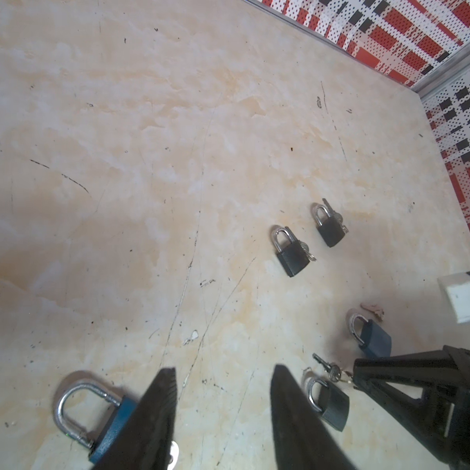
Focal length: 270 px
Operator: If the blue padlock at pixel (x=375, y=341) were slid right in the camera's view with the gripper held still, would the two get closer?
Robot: no
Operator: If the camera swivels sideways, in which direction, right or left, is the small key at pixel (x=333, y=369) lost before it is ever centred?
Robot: left
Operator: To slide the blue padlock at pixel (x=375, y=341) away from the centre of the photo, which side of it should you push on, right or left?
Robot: left
